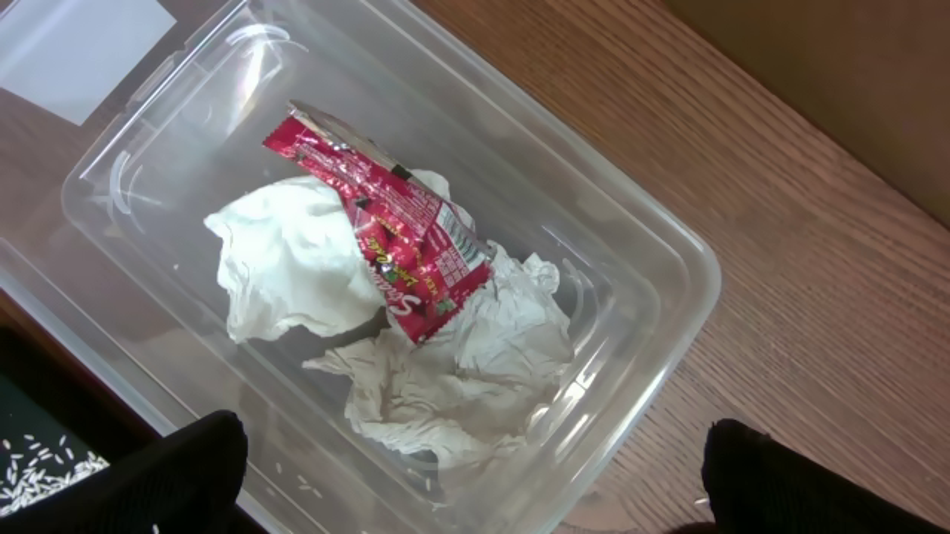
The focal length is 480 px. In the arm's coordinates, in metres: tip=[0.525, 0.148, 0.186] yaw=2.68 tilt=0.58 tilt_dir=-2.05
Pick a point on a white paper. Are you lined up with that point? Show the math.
White paper: pixel (74, 42)
Going straight down, the gripper lands at: (469, 369)
Gap right in the picture ≈ -0.202 m
Gap up in the picture ≈ 0.163 m
Picture right, in the arm's axes = (cos(yaw), sin(yaw)) = (cos(2.68), sin(2.68)) = (-0.895, 0.445)
Picture up, in the arm's axes = (-sin(yaw), cos(yaw)) = (-0.445, -0.895)
Move = gap right × picture right + gap up × picture up = -0.202 × (-0.895, 0.445) + 0.163 × (-0.445, -0.895) = (0.108, -0.236) m
Goal = tip + move = (0.525, 0.148) + (0.108, -0.236) = (0.633, -0.088) m
Length of the move = √(0.108² + (-0.236)²) = 0.260 m
Lined up (within 0.02 m)? 0.260 ≥ 0.02, so no
